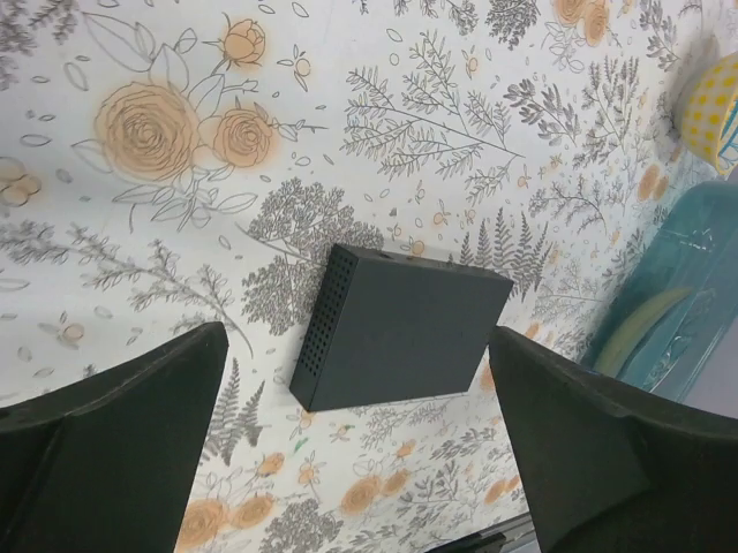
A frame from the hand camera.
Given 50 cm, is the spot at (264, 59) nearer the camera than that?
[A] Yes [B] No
A
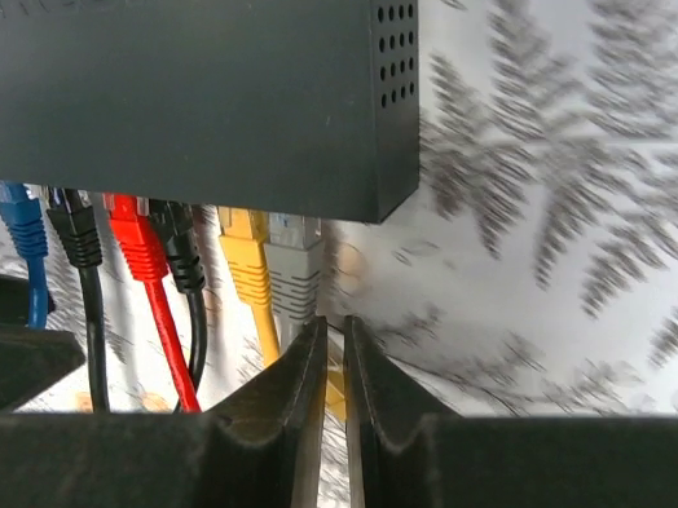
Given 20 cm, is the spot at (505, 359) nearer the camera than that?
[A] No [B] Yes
B
